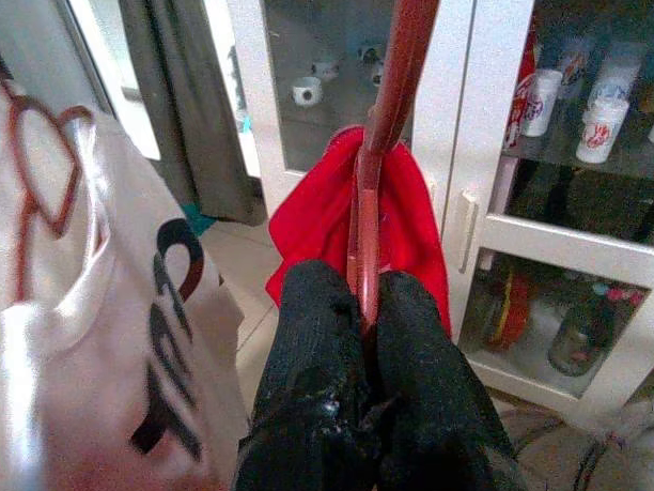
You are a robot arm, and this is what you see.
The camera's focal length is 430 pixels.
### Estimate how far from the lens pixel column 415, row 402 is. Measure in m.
~0.062 m

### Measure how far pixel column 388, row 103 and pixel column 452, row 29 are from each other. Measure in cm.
~50.5 cm

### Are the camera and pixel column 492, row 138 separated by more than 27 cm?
Yes

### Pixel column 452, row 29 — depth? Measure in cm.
~51.0 cm

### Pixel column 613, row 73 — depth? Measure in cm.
~52.5 cm

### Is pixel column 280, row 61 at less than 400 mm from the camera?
No

